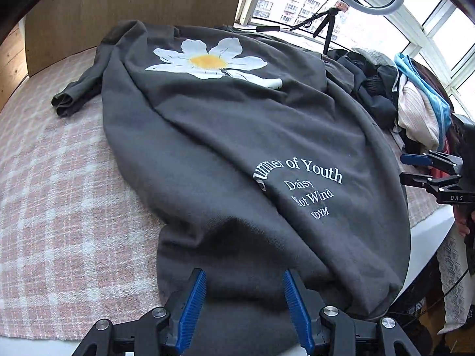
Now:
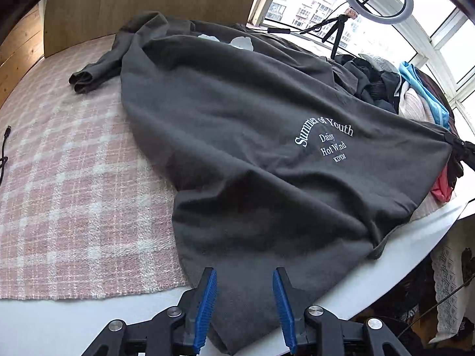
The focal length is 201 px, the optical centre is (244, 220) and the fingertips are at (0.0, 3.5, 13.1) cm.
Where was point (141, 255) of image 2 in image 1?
[140, 295]
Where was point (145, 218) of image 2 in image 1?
[140, 256]
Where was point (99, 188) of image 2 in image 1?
[90, 225]
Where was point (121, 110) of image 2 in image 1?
[105, 135]
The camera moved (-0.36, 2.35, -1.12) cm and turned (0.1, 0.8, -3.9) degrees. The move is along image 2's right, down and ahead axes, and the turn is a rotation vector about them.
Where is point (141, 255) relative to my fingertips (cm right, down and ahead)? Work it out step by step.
In image 1: (140, 295)
Lens distortion: too large to triangulate
Depth: about 13.6 cm
Right of the camera: about -7.8 cm
Down from the camera: about 2.6 cm
Offset = (right, down, depth) - fingertips = (-7.8, 2.6, 13.6) - (0.0, 3.5, 13.1) = (-7.8, -0.9, 0.5) cm
Between the fingers? no
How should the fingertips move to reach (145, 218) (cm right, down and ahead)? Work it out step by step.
In image 1: (140, 256)
Lens distortion: too large to triangulate
Depth: about 14.5 cm
Right of the camera: about -7.8 cm
Down from the camera: about -0.1 cm
Offset = (right, down, depth) - fingertips = (-7.8, -0.1, 14.5) - (0.0, 3.5, 13.1) = (-7.8, -3.6, 1.4) cm
Between the fingers? no
